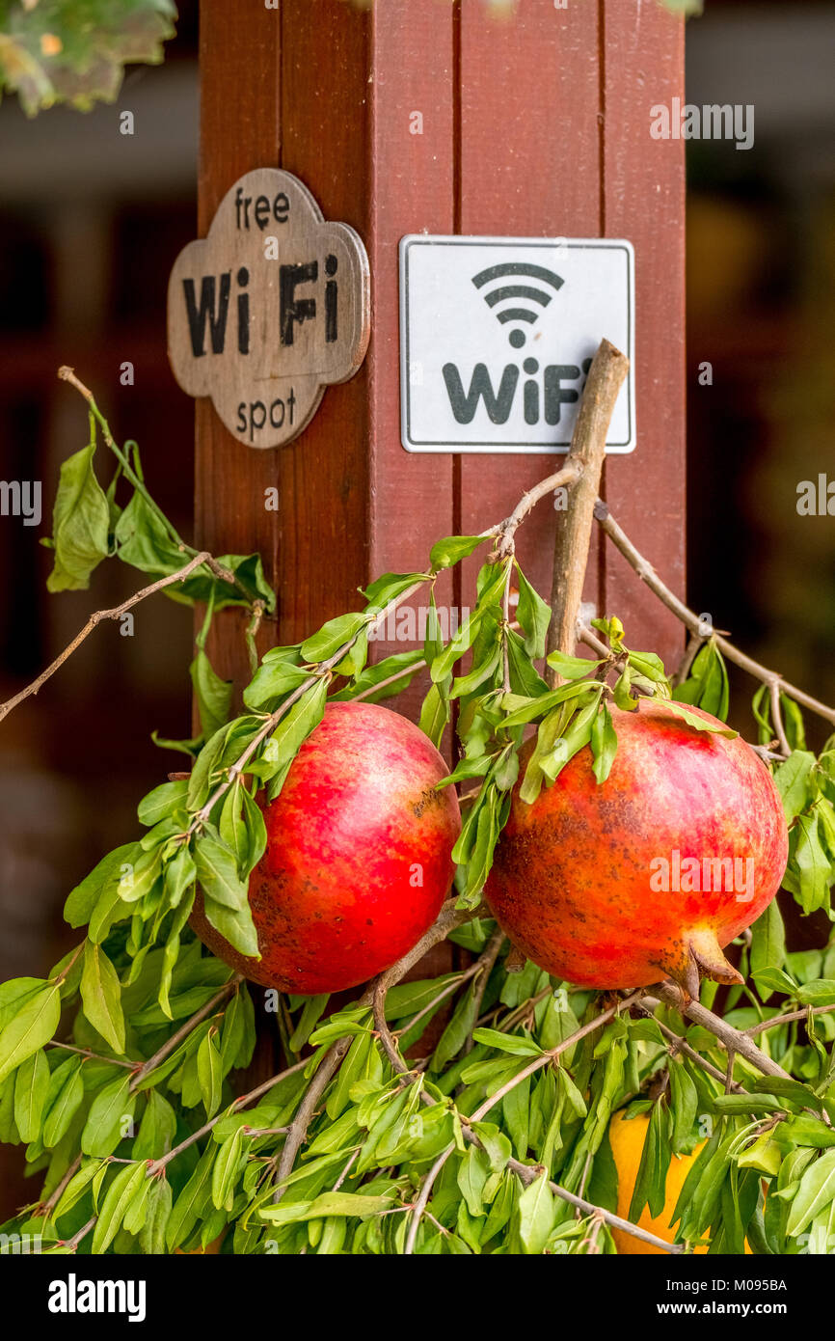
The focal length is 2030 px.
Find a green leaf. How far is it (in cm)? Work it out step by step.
Pixel: (78, 523)
Edge pixels: (72, 590), (85, 447)
Size in the image = sqrt((85 - 72)^2 + (590 - 447)^2) = 144 px
Real size ≈ 5.5 cm
Depth = focal length * real size / size in the image = 2030 * 5.5 / 144 = 77.5 cm
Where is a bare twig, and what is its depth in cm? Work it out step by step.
Pixel: (581, 495)
Edge pixels: (552, 683), (608, 342)
Size in the image = sqrt((608 - 552)^2 + (683 - 342)^2) = 346 px
Real size ≈ 12.3 cm
Depth = focal length * real size / size in the image = 2030 * 12.3 / 346 = 72.2 cm
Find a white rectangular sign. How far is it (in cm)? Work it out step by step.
Pixel: (508, 341)
Edge pixels: (401, 395), (632, 279)
Size in the image = sqrt((632 - 401)^2 + (395 - 279)^2) = 258 px
Real size ≈ 9.5 cm
Depth = focal length * real size / size in the image = 2030 * 9.5 / 258 = 74.7 cm
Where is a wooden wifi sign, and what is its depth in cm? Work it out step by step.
Pixel: (270, 308)
Edge pixels: (251, 444), (285, 174)
Size in the image = sqrt((285 - 251)^2 + (444 - 174)^2) = 272 px
Real size ≈ 10.5 cm
Depth = focal length * real size / size in the image = 2030 * 10.5 / 272 = 78.4 cm
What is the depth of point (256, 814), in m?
0.617
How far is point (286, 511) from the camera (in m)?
0.785
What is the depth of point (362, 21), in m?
0.740
